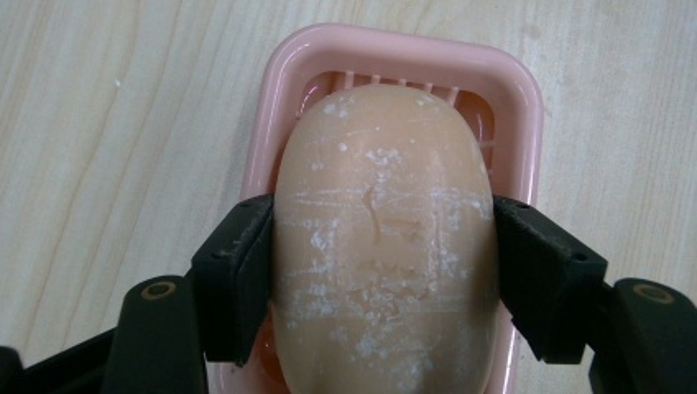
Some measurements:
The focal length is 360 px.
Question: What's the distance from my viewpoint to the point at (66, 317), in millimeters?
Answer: 132 mm

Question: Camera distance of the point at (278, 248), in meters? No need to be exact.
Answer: 0.08 m

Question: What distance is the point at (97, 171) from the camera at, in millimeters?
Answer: 136 mm

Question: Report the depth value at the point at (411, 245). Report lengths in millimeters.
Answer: 74 mm

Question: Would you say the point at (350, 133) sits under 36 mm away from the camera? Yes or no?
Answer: no

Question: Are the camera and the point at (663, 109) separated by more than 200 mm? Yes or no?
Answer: no

